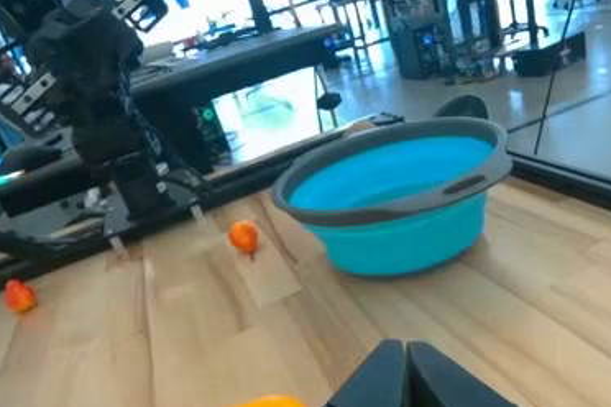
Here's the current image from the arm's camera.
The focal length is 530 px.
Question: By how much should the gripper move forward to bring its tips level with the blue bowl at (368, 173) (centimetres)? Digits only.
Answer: 42.1

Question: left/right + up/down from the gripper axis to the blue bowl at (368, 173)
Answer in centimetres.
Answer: 0.6 left, 3.8 down

